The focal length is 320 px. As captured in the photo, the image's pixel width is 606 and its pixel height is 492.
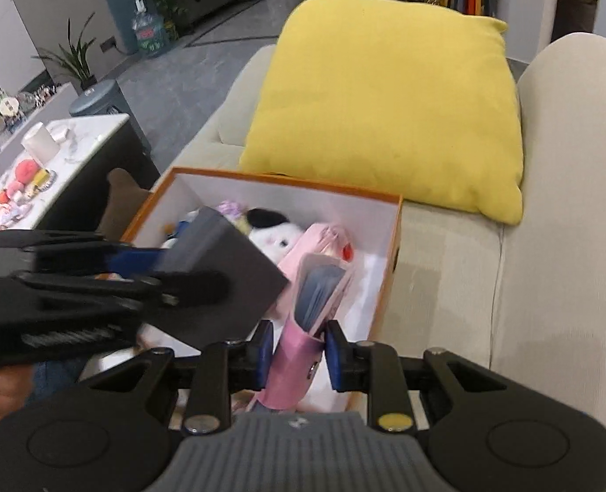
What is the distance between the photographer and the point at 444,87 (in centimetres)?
39.7

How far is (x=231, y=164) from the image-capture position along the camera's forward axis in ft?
1.926

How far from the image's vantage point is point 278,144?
1.626 feet

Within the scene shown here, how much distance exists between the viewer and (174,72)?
2033mm

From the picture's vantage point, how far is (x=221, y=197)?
0.423 m

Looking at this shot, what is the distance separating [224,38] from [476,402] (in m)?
2.961

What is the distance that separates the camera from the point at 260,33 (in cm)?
220.5

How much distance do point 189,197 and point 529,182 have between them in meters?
0.492

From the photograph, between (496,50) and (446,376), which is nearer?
(446,376)

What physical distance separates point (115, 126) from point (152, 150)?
678 mm

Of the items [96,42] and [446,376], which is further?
[96,42]

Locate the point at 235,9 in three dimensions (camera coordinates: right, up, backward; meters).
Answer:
(-0.738, 2.650, -2.898)

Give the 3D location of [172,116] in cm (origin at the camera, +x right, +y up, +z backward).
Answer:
(-72.5, 72.3, -161.6)

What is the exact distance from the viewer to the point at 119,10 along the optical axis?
198.8 centimetres

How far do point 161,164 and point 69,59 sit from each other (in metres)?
1.436

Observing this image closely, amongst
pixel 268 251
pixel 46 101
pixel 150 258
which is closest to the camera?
pixel 150 258

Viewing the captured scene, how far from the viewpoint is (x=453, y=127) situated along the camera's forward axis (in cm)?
39.7

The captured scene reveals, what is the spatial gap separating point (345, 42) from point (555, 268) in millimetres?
433

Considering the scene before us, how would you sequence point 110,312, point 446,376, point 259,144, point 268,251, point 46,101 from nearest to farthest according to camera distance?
point 446,376 → point 110,312 → point 268,251 → point 259,144 → point 46,101

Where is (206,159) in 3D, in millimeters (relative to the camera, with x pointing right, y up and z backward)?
(-190, 172, -611)

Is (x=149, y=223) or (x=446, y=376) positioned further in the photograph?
(x=149, y=223)

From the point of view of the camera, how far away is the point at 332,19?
447 mm

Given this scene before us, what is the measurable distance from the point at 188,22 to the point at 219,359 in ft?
11.430
